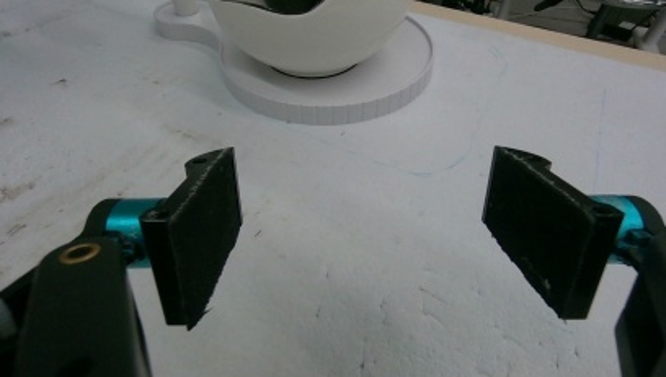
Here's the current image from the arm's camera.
Query: Can you tell how far the spot at (90, 181) is from the camera?
Result: Around 205 millimeters.
Query: How far does the camera sit from the spot at (508, 124)?
Result: Close to 233 millimeters.
Query: For this image, determine the depth of the bowl located at (310, 35).
Result: Somewhere near 197 millimeters.
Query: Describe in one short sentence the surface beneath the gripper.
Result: It is a scuffed white tabletop with dents and faint marks.
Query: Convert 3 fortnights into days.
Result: 42 days
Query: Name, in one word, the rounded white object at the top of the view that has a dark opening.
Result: Bowl
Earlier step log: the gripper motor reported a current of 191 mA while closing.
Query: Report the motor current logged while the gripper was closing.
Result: 191 mA
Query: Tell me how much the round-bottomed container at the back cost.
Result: Can't tell from the photo
